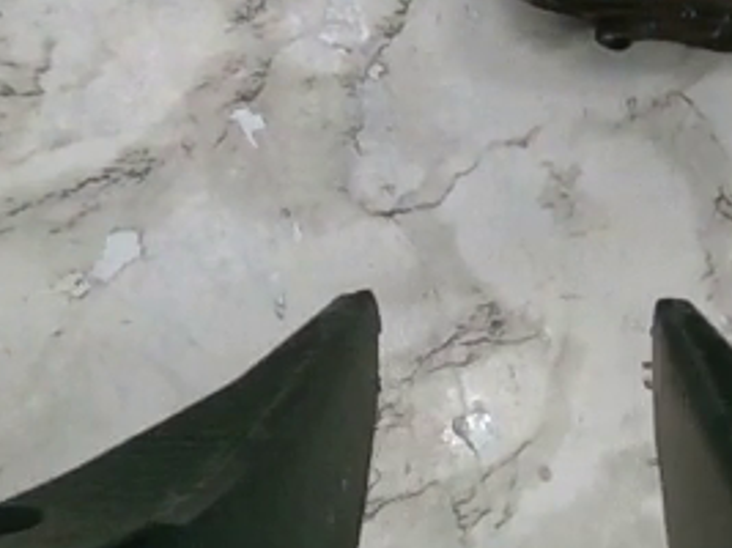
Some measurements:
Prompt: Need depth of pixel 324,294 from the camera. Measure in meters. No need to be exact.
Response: 0.26 m

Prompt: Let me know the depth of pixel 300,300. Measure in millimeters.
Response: 260 mm

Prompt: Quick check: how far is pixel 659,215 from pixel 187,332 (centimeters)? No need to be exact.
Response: 14 cm

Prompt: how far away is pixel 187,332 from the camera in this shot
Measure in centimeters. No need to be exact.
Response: 25 cm

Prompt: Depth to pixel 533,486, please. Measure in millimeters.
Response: 284 mm

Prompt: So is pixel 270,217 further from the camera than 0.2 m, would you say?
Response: Yes

